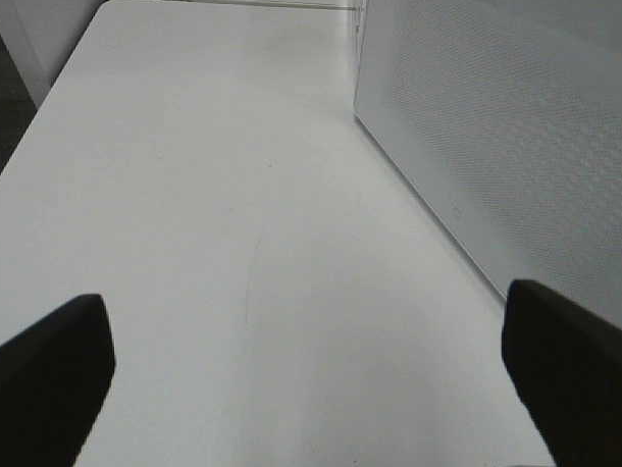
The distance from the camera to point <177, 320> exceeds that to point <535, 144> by 7 centimeters.
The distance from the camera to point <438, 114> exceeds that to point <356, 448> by 7 centimeters.
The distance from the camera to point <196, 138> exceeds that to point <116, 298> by 12 centimeters.
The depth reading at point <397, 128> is 47 centimeters.
